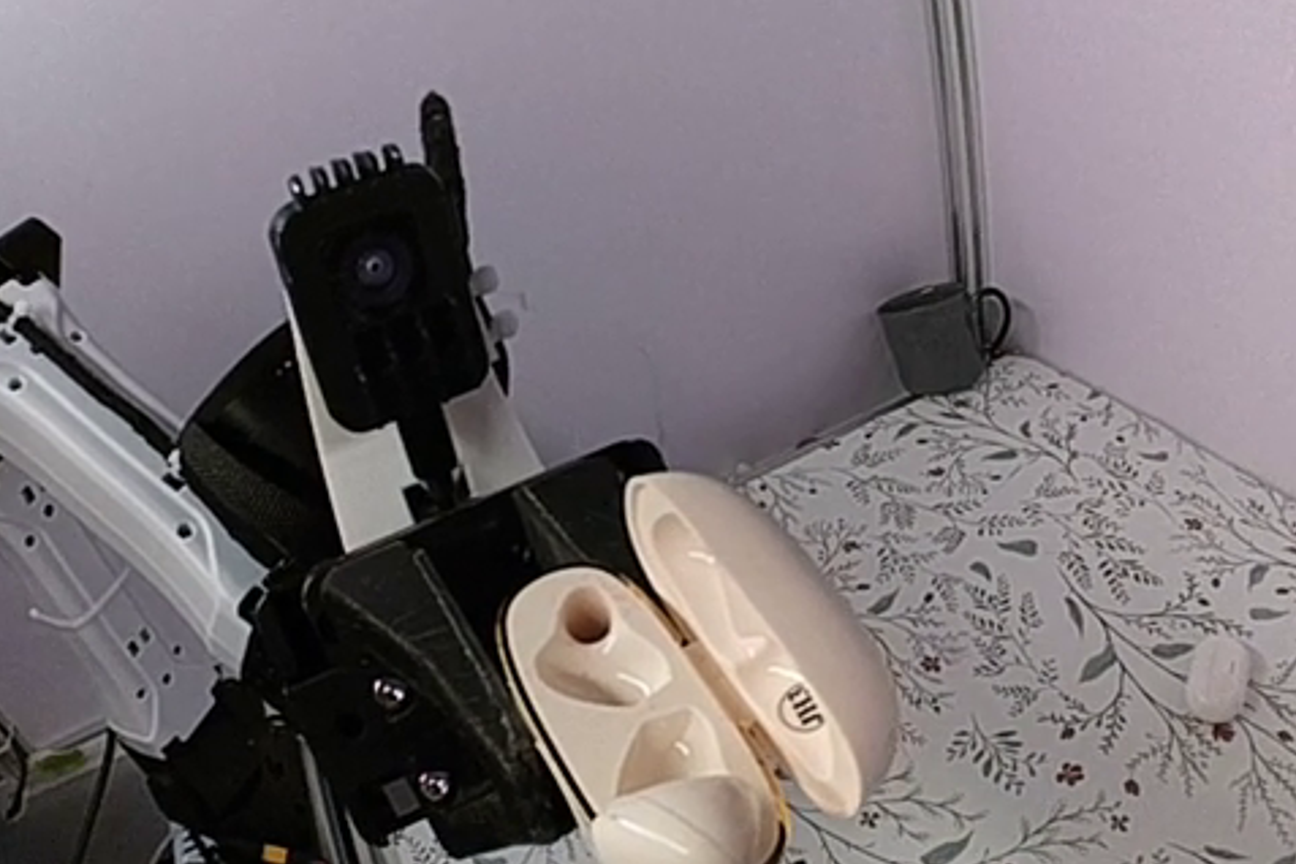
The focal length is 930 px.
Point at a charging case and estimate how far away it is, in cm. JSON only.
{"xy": [672, 702], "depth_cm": 11.5}
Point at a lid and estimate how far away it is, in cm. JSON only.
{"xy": [781, 634], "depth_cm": 10.3}
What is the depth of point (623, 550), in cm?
16.1
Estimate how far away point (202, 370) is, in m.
0.620
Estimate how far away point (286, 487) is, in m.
0.249
